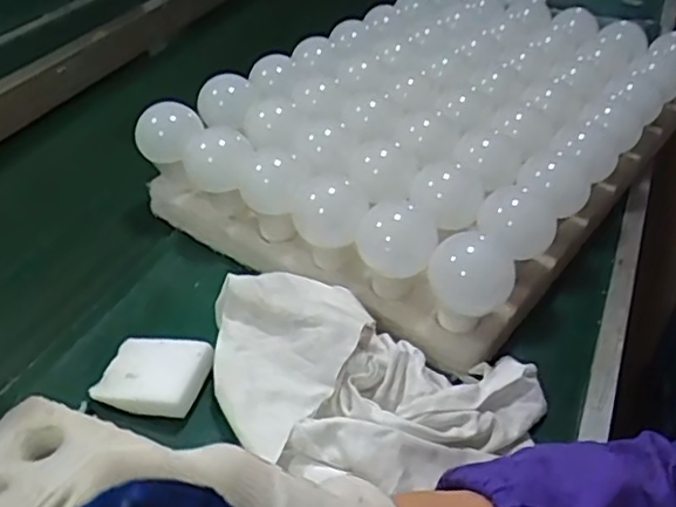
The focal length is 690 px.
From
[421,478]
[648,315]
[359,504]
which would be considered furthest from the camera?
[648,315]

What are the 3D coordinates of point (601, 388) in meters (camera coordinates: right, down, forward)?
(0.202, 0.103, 0.524)

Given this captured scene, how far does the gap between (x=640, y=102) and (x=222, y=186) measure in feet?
1.397

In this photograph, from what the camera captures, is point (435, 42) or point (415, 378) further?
point (435, 42)

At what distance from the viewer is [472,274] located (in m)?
0.488

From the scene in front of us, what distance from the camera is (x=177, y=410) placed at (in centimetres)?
49.2

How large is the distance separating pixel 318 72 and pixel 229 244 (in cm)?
22.6

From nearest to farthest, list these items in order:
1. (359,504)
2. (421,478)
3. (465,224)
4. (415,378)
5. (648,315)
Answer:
(359,504)
(421,478)
(415,378)
(465,224)
(648,315)

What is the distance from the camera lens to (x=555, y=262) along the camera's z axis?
0.586m

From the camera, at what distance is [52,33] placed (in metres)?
1.088

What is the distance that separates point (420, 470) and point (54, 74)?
26.40 inches

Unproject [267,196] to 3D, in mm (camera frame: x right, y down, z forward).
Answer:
(-58, -47, 575)

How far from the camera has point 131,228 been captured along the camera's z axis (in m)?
0.709

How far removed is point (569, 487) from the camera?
310 mm

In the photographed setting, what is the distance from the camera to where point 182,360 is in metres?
0.515

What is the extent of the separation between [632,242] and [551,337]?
149mm

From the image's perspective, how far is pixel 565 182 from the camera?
59.0cm

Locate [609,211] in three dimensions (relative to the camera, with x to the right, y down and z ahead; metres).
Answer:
(0.269, -0.042, 0.676)

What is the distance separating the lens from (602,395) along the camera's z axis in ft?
1.696

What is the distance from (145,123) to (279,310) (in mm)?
250

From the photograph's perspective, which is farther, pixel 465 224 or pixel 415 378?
pixel 465 224

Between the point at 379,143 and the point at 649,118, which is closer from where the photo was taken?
the point at 379,143

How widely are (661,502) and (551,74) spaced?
47.7 cm
